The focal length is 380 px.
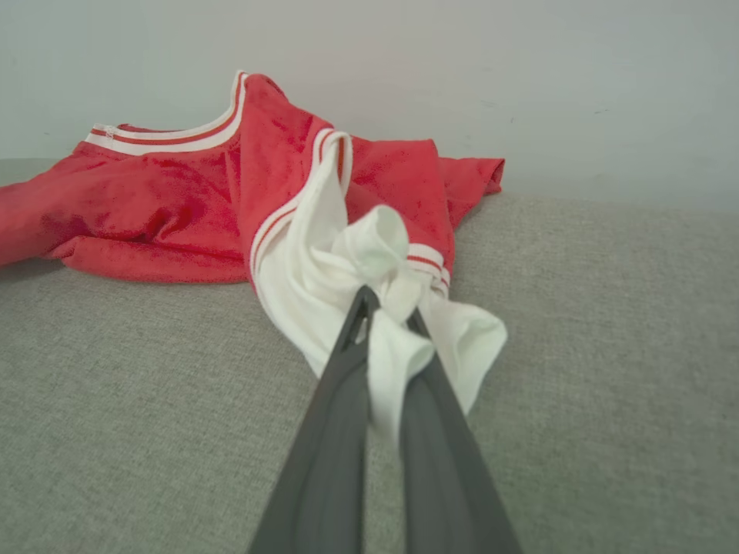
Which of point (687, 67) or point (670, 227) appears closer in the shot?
point (670, 227)

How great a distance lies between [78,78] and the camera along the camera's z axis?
43.2 centimetres

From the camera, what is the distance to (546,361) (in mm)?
150

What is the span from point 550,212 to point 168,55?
0.394 meters

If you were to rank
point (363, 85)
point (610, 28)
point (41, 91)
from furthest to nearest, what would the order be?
point (41, 91)
point (363, 85)
point (610, 28)

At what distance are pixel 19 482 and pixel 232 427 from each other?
3.41 inches

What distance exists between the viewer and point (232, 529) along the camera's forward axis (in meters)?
0.126

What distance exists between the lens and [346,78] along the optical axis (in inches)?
13.45

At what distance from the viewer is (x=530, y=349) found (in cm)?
15.4

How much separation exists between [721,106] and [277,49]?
1.213 feet

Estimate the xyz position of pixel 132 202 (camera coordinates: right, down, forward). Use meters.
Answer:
(-0.134, -0.042, 0.213)

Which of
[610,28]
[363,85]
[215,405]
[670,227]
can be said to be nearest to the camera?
[215,405]

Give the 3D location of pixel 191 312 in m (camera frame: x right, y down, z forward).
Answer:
(-0.088, 0.017, 0.188)

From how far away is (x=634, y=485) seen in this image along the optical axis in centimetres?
11.9

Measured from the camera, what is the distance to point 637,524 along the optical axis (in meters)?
0.112

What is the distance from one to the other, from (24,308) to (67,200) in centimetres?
6.4

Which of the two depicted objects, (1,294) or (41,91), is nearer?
(1,294)

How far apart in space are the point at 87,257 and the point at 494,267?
22.0 cm

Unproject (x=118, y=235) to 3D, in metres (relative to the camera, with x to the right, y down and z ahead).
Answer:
(-0.141, -0.023, 0.212)

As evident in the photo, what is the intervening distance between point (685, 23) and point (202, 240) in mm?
348

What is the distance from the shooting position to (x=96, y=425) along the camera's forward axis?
155 mm

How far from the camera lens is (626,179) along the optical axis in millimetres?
335

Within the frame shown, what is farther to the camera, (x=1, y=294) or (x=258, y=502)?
(x=1, y=294)
